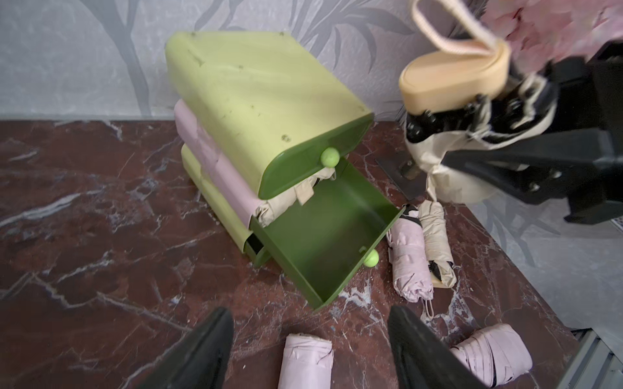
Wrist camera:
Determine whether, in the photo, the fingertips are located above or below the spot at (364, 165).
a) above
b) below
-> b) below
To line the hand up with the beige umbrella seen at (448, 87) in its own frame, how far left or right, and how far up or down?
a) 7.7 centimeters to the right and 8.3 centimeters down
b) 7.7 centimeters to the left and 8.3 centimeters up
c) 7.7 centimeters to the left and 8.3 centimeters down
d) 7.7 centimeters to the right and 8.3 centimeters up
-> d) 7.7 centimeters to the right and 8.3 centimeters up
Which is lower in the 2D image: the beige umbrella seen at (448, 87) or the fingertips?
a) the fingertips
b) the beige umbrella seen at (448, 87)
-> a) the fingertips
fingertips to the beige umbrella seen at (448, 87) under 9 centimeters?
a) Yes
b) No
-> b) No
